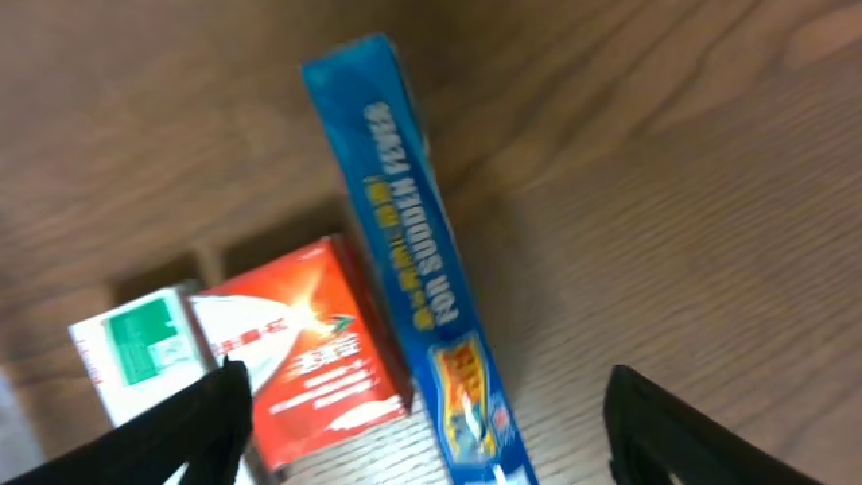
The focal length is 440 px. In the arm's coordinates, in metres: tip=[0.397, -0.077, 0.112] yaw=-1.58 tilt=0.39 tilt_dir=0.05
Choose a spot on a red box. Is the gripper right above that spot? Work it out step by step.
Red box: at (288, 317)
Spot straight below the gripper: (433, 300)
Offset right in the picture ≈ -0.061 m
Offset up in the picture ≈ -0.003 m
Picture right, in the arm's axes = (cos(yaw), sin(yaw)) = (cos(-1.58), sin(-1.58)) = (-0.009, -1.000)
Picture up, in the arm's axes = (-sin(yaw), cos(yaw)) = (1.000, -0.009)
Move = offset right × picture right + offset up × picture up = -0.061 × (-0.009, -1.000) + (-0.003) × (1.000, -0.009) = (-0.002, 0.061) m
Target = tip + move = (0.397, -0.077) + (-0.002, 0.061) = (0.395, -0.016) m
Distance to move = √((-0.002)² + 0.061²) = 0.061 m
Lined up (within 0.02 m)? 0.061 ≥ 0.02, so no
